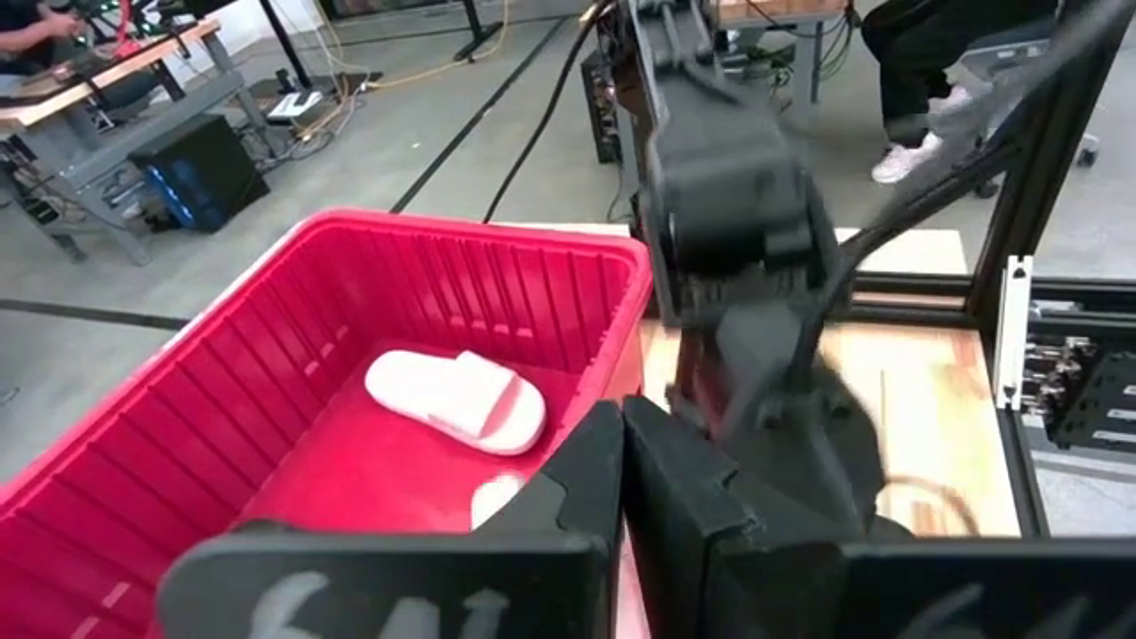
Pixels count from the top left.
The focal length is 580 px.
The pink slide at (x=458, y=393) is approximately 96 millimeters in width.
